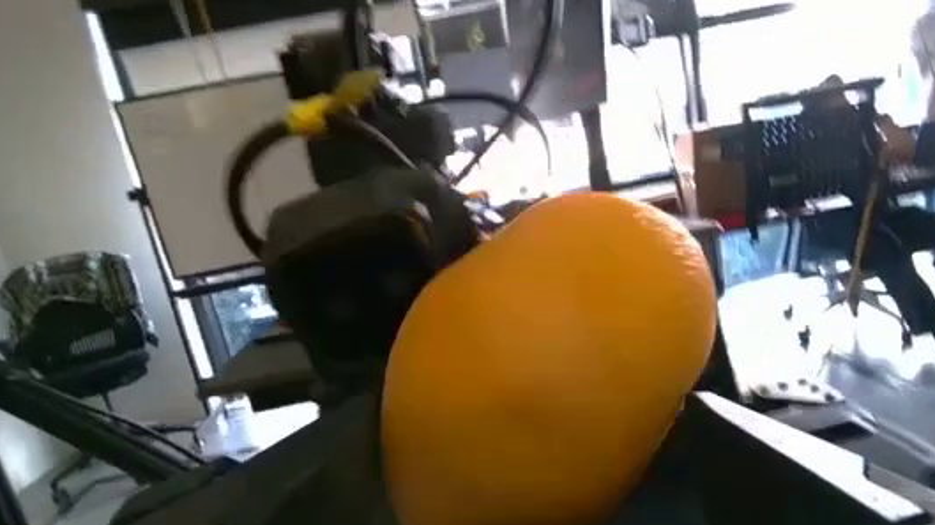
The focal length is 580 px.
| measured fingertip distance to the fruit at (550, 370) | 0.017 m |
